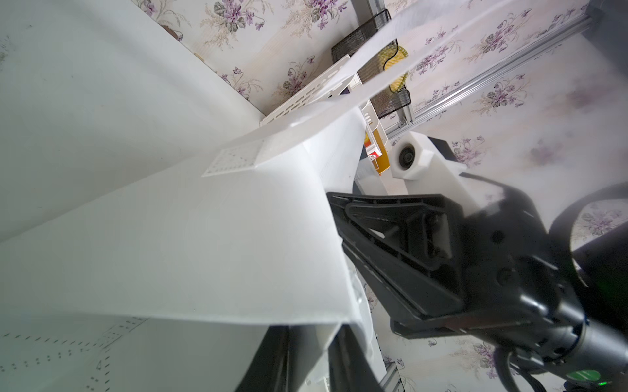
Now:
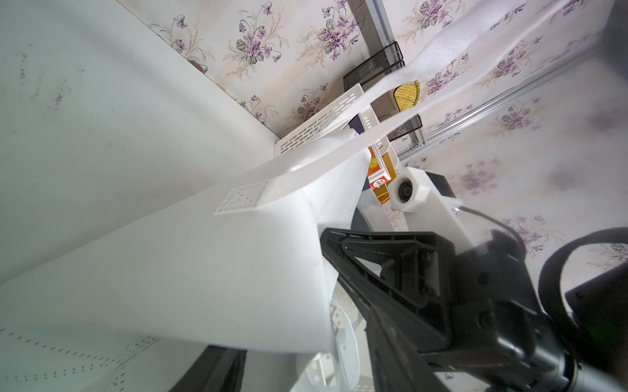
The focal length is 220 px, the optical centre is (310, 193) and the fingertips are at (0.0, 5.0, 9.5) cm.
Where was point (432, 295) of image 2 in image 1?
[444, 257]
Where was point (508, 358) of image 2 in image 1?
[528, 316]
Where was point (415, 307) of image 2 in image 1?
[427, 270]
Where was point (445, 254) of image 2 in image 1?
[455, 216]
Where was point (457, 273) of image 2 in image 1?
[467, 235]
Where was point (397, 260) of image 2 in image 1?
[401, 226]
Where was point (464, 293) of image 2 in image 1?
[477, 254]
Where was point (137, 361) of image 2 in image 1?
[122, 344]
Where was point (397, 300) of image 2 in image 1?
[407, 264]
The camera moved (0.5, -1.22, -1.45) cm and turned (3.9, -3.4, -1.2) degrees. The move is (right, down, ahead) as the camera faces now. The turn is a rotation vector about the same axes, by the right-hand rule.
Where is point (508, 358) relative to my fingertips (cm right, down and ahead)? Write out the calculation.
In image 1: (528, 316)
Lens distortion: small
With the camera's turn undone = (528, 316) rotated by (-3.9, 3.4, 1.2) degrees = (563, 351)
Parallax in x = 563 - 508 = 55 px
Pixels from centre = 563 - 310 = 253 px
Depth = (focal length * move right - pixels from centre * move ahead) / parallax = (220 * 0.5 - 253 * (-1.45)) / 55 = (110 - (-366.85)) / 55 = 476.85 / 55 = 8.7 cm
Right of the camera ≈ 7.8 cm
Down from the camera ≈ 6.1 cm
From the fingertips = (right, down, depth) - fingertips = (7.8, 6.1, 8.7) - (0.0, 5.0, 9.5) = (7.8, 1.1, -0.8) cm
Would the fingertips close on that exact spot? no
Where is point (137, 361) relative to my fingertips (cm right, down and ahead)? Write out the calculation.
In image 1: (122, 344)
Lens distortion: small
With the camera's turn undone = (122, 344) rotated by (-3.9, 3.4, 1.2) degrees = (132, 355)
Parallax in y = 355 - 361 = -6 px, too small to triangulate
Depth by eye ≈ 20.4 cm
Right of the camera ≈ -16.0 cm
Down from the camera ≈ 14.7 cm
From the fingertips = (right, down, depth) - fingertips = (-16.0, 14.7, 20.4) - (0.0, 5.0, 9.5) = (-16.0, 9.7, 10.9) cm
Would the fingertips close on that exact spot? no
